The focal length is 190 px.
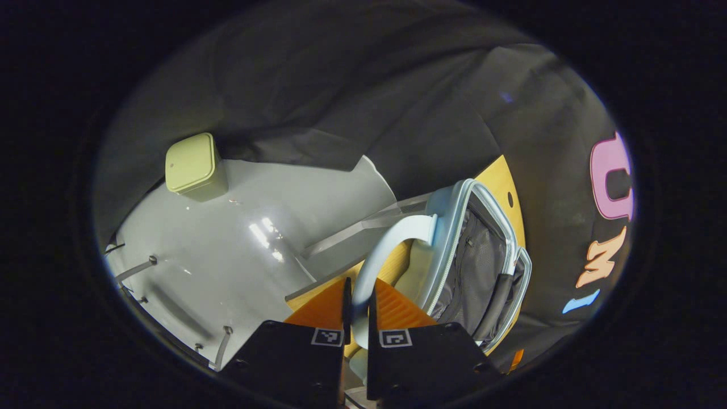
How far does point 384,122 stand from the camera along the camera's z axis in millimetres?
653

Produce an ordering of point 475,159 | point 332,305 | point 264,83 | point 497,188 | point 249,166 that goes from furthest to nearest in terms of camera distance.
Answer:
point 249,166 → point 475,159 → point 497,188 → point 264,83 → point 332,305

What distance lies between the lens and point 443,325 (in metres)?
0.07

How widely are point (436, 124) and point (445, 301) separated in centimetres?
68.6

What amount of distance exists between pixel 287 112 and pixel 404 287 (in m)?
0.56

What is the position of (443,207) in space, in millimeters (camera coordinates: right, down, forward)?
(76, 0, 160)

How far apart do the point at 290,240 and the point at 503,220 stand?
2.450 feet

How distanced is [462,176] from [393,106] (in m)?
0.42

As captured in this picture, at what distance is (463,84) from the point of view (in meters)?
0.40

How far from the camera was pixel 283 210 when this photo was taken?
28.75 inches

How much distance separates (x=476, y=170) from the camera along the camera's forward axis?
0.60 m

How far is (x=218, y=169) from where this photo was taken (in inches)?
17.48

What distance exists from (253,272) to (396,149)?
906 millimetres

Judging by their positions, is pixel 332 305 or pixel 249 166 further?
pixel 249 166

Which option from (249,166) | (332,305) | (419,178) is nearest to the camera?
(332,305)

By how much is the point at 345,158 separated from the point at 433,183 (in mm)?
430

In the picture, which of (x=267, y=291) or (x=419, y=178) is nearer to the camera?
(x=267, y=291)

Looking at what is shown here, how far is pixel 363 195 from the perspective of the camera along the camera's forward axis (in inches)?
36.96

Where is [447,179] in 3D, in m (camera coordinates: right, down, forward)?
(0.366, -0.140, 0.721)

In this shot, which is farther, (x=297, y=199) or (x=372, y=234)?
(x=372, y=234)

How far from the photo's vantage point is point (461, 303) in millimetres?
163

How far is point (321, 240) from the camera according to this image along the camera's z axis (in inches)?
30.68

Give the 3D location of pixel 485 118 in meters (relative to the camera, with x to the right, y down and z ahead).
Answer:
(0.425, -0.352, 0.452)
